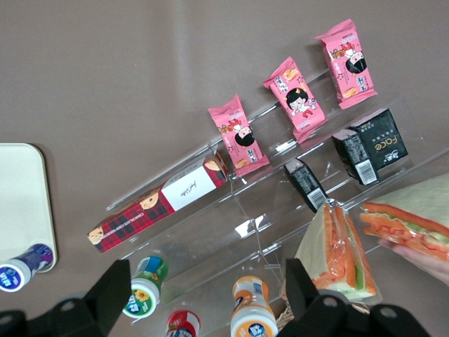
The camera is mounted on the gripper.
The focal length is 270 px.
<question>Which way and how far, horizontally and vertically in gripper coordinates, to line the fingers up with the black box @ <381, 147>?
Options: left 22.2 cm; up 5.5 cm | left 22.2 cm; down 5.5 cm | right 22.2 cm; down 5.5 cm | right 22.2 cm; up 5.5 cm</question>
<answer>right 22.2 cm; up 5.5 cm</answer>
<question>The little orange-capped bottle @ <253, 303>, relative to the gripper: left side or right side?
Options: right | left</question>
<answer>right</answer>
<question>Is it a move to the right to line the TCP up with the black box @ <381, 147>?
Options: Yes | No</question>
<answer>Yes</answer>
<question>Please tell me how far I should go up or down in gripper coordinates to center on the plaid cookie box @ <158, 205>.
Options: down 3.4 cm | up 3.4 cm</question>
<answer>down 3.4 cm</answer>
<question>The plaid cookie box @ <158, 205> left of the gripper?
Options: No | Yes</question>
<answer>Yes</answer>
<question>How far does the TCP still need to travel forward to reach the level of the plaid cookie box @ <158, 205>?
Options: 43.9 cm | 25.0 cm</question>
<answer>25.0 cm</answer>
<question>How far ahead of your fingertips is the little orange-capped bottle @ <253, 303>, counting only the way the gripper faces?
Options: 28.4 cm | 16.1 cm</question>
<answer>16.1 cm</answer>
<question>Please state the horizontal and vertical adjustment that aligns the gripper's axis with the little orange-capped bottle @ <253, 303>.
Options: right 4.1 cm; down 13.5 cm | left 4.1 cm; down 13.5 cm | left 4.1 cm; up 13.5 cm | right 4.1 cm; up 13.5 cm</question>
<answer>right 4.1 cm; down 13.5 cm</answer>
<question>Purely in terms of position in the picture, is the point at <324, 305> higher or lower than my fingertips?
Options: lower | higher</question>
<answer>lower</answer>
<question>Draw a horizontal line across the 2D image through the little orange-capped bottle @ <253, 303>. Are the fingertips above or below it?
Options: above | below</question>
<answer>above</answer>
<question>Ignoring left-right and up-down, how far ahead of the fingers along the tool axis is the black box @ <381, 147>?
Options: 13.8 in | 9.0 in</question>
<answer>9.0 in</answer>
